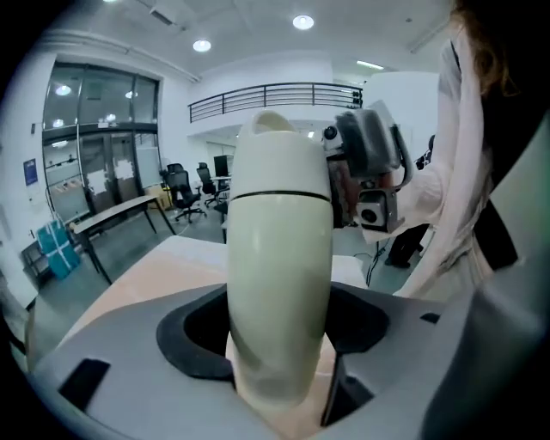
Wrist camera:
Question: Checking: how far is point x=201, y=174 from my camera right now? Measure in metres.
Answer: 2.929 metres

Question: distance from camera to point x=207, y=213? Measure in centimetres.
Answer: 278.5 centimetres

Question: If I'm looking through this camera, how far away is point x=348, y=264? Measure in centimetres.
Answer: 34.8 centimetres

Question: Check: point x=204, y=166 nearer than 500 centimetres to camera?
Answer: Yes

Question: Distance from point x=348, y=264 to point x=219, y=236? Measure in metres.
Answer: 1.928 metres

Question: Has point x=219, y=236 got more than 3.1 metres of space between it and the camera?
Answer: No

